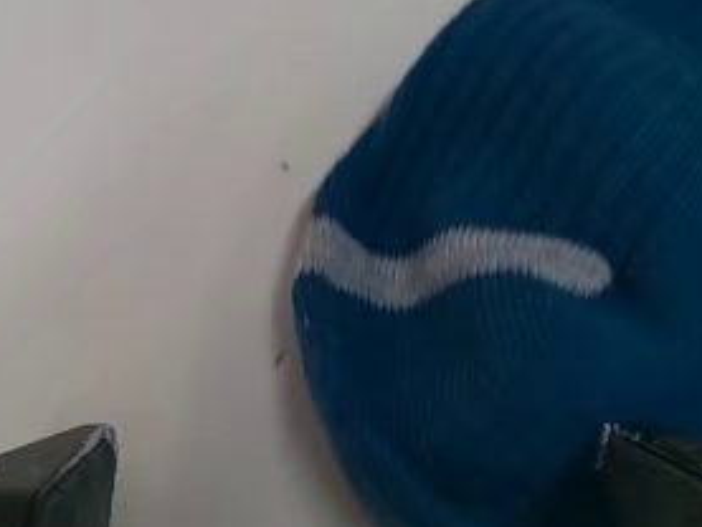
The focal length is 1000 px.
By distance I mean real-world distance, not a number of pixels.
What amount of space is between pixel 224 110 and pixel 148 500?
0.168 ft

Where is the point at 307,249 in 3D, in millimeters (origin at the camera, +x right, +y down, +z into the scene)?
(-5, -2, 114)

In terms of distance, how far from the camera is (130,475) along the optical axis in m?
0.098

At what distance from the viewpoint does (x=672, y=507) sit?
82 millimetres

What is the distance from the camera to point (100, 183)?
11.6 centimetres

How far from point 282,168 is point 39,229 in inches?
1.18

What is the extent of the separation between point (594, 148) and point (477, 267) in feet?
0.063

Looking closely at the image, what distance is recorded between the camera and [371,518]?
9.8 centimetres

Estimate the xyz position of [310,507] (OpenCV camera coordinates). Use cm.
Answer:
(-0.4, 2.5, 10.1)

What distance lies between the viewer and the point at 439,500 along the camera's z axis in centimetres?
9.3

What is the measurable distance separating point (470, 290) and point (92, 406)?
0.131 ft

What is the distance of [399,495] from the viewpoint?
94 millimetres

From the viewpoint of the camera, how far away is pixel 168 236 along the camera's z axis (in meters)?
0.114

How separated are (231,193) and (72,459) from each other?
4.8 centimetres

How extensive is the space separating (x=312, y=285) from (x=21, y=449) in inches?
1.47

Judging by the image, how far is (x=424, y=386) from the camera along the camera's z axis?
0.098 metres

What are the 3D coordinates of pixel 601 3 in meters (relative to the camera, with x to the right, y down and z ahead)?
(0.030, -0.031, 0.128)

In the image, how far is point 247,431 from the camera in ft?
0.340

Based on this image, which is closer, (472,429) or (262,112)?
(472,429)
